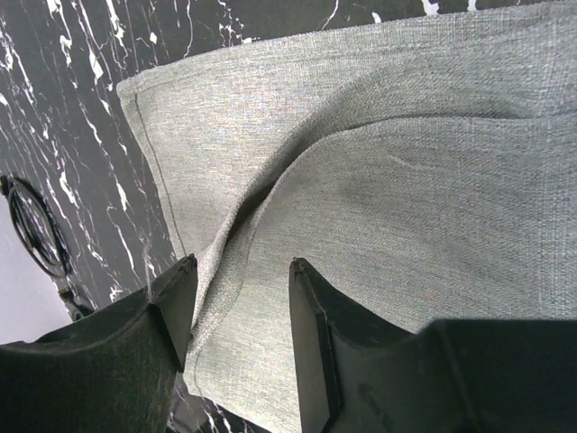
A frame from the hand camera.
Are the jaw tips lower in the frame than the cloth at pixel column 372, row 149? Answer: Yes.
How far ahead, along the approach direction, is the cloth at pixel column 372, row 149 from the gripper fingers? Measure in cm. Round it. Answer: Approx. 4 cm.
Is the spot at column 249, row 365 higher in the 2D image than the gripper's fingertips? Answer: No.
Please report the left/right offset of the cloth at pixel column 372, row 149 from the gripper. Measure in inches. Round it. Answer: 2 in right.
